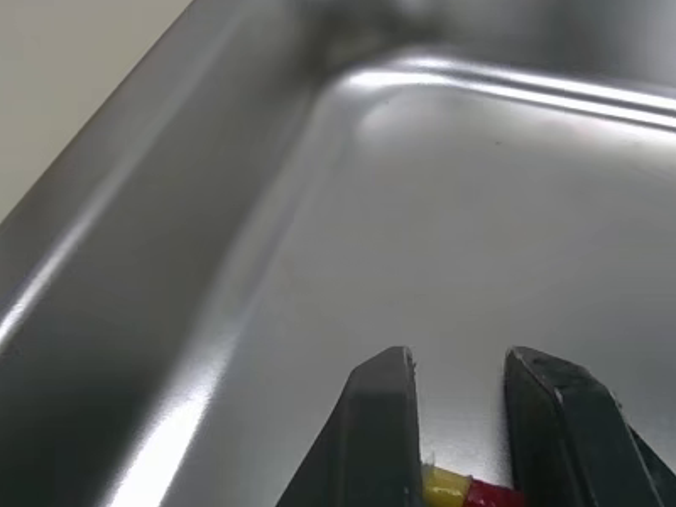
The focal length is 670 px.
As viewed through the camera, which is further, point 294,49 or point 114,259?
point 294,49

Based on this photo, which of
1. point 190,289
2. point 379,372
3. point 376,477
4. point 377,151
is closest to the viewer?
point 376,477

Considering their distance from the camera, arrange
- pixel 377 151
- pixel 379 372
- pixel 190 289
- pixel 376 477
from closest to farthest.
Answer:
1. pixel 376 477
2. pixel 379 372
3. pixel 190 289
4. pixel 377 151

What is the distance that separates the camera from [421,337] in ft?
0.355

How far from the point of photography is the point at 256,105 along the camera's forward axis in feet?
0.421

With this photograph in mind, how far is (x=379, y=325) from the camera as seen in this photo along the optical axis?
11.0 cm

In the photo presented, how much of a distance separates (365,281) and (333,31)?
0.194 feet

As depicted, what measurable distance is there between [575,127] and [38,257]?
0.340 feet

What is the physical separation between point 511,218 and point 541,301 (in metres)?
0.019

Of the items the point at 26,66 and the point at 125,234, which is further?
the point at 26,66

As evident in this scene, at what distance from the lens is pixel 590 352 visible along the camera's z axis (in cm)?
10.3

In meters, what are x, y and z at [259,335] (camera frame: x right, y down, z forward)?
(-0.013, 0.014, 0.111)

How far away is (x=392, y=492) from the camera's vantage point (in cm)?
6.2

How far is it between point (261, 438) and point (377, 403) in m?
0.028

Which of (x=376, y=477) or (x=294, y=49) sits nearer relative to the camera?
(x=376, y=477)

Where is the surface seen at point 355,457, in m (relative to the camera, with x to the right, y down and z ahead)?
(0.002, 0.021, 0.068)

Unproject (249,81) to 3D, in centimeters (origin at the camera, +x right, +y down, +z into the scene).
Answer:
(-1.6, -3.1, 12.7)

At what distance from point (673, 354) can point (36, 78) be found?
15.1 cm

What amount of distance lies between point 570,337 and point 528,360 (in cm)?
1.5

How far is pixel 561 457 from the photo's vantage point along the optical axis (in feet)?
0.224

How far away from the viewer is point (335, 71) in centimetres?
14.6

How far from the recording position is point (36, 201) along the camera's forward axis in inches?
4.00

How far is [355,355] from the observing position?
0.351 feet
